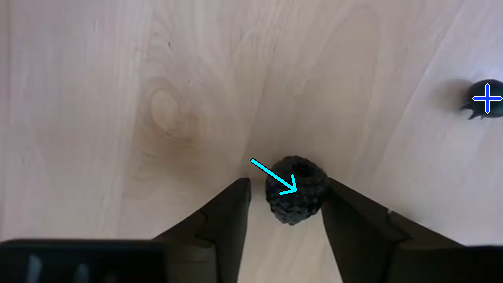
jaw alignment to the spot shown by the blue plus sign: 78mm right / 39mm up
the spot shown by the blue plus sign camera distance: 95mm
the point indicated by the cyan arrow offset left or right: 4mm right
